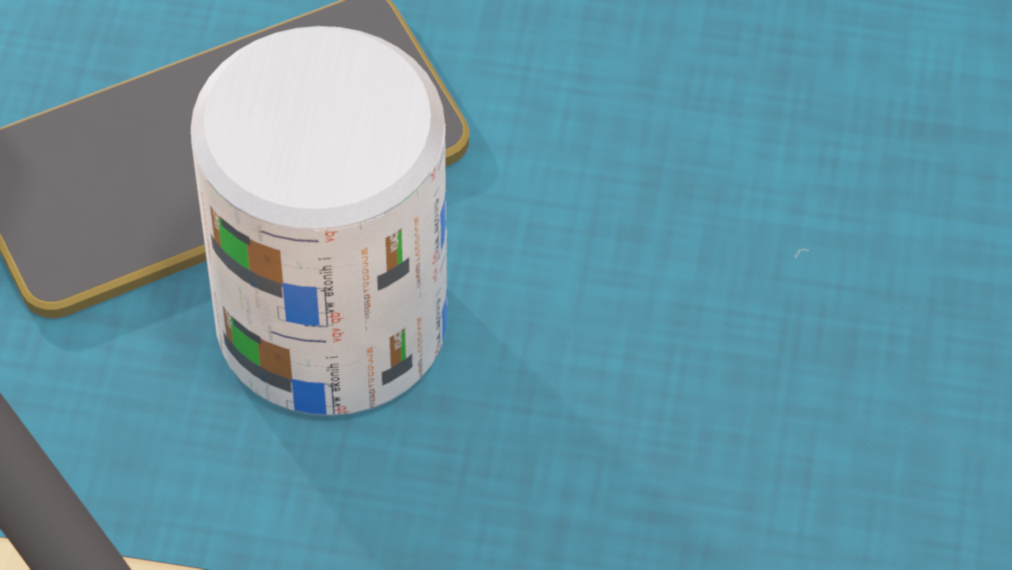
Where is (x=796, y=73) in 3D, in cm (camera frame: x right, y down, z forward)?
(9.9, -7.2, 100.7)

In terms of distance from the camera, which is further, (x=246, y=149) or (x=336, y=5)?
(x=336, y=5)

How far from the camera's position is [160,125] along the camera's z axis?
982mm

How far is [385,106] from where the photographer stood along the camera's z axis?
859 millimetres

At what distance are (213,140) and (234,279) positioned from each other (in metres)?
0.05

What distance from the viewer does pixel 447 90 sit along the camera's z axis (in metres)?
0.99

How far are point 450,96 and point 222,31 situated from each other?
86 millimetres

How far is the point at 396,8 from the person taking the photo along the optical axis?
101.3 centimetres

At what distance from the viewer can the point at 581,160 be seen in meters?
0.99

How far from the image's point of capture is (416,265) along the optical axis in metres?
0.88

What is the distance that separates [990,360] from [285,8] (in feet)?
0.90

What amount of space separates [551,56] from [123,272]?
169mm

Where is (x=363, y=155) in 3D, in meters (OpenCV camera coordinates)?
(-0.041, -0.037, 0.849)

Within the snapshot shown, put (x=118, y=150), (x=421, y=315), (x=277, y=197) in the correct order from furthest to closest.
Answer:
(x=118, y=150)
(x=421, y=315)
(x=277, y=197)

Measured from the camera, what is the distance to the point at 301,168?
846 mm

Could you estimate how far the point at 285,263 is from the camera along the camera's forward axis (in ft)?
2.81

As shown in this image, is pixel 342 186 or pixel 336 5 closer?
pixel 342 186

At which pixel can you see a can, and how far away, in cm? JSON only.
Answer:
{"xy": [324, 218], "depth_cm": 83.9}
